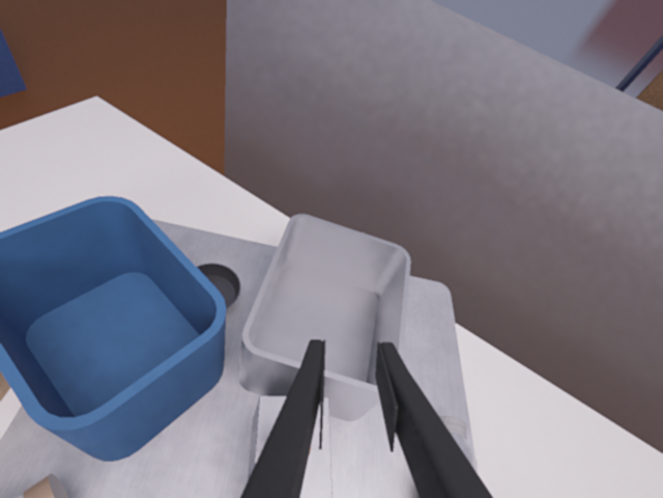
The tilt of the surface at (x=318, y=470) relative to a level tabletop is 0 degrees.
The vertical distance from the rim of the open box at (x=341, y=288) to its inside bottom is 81 millimetres.
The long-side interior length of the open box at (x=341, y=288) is 139 millimetres.
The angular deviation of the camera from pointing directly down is 41 degrees.
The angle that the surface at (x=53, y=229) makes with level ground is 90 degrees.
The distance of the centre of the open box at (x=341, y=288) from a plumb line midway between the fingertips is 112 millimetres.
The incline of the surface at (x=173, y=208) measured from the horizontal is 0 degrees.
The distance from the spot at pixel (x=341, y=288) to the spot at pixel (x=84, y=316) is 246 millimetres.
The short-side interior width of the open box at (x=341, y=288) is 114 millimetres.
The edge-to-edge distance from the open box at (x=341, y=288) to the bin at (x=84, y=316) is 13 millimetres.
